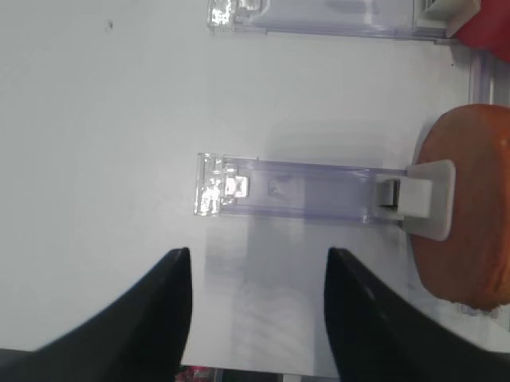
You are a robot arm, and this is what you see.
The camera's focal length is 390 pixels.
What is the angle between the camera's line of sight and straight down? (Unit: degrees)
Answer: About 1°.
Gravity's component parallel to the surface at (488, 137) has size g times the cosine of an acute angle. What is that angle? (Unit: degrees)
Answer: About 3°.
